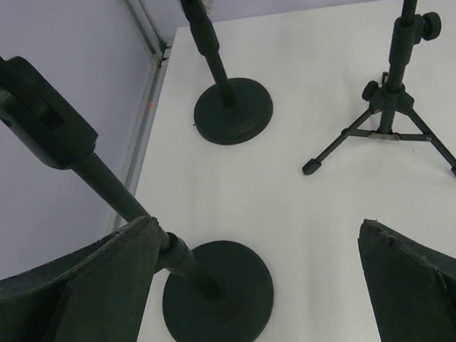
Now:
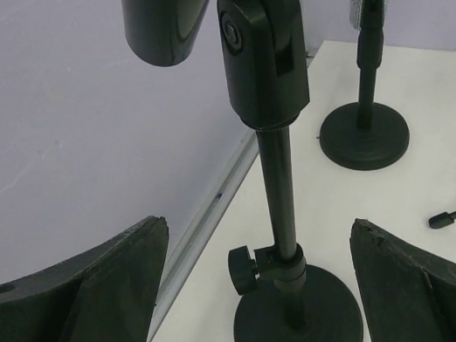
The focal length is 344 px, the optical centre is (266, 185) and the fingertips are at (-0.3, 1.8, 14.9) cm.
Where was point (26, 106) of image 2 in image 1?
out of view
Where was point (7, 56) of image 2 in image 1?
out of view
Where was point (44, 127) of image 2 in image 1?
out of view
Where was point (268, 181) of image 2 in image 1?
[107, 200]
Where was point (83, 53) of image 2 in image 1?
out of view
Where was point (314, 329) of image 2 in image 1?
[229, 294]
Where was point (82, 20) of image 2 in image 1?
out of view
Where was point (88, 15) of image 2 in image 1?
out of view
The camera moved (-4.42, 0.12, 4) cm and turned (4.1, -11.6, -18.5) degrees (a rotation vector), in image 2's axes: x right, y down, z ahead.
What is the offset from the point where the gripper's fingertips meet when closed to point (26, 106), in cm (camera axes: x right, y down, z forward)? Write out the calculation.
Match in image 1: out of view, so can't triangulate
Depth ≈ 23.1 cm
Right of the camera ≈ -16.3 cm
Down from the camera ≈ -5.5 cm
From the fingertips = (right, down, depth) - fingertips = (-16.3, -5.5, 23.1) - (-0.3, 1.8, 14.9) = (-16.0, -7.3, 8.2) cm
Between the fingers? no
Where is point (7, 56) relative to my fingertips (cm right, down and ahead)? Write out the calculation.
Match in image 1: out of view, so can't triangulate
Depth ≈ 21.4 cm
Right of the camera ≈ -16.3 cm
Down from the camera ≈ -8.2 cm
From the fingertips = (right, down, depth) - fingertips = (-16.3, -8.2, 21.4) - (-0.3, 1.8, 14.9) = (-16.0, -10.0, 6.5) cm
Between the fingers? no
